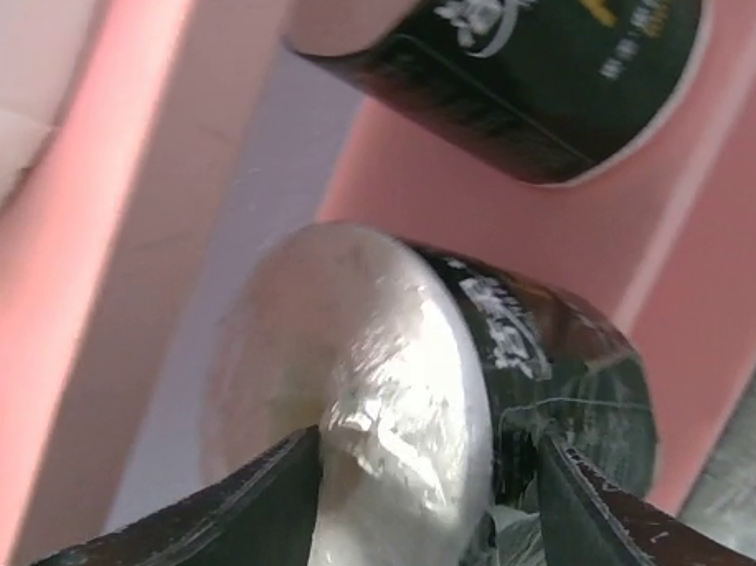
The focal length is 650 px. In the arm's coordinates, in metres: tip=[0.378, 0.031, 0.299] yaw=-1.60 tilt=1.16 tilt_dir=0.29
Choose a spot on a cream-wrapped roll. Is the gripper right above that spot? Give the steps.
Cream-wrapped roll: pixel (345, 339)
Going straight down, the gripper lands at: (429, 445)
Offset right in the picture ≈ -0.015 m
Offset up in the picture ≈ 0.024 m
Picture right, in the arm's axes = (cos(yaw), sin(yaw)) = (cos(-1.60), sin(-1.60)) = (-0.029, -1.000)
Picture up, in the arm's axes = (-sin(yaw), cos(yaw)) = (1.000, -0.029)
Move = offset right · picture right + offset up · picture up = -0.015 · (-0.029, -1.000) + 0.024 · (1.000, -0.029) = (0.024, 0.014) m
Target = tip + move = (0.378, 0.031) + (0.024, 0.014) = (0.402, 0.045) m
Distance to move = √(0.024² + 0.014²) = 0.028 m
Lined up (within 0.02 m)? 0.028 ≥ 0.02, so no
